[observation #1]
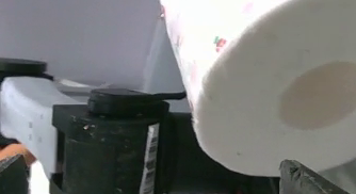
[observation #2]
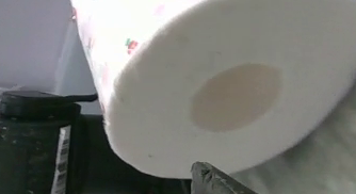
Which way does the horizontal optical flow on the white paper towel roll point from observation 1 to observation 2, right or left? left
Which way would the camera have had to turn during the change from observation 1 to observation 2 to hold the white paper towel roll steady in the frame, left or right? left
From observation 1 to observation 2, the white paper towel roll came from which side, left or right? right
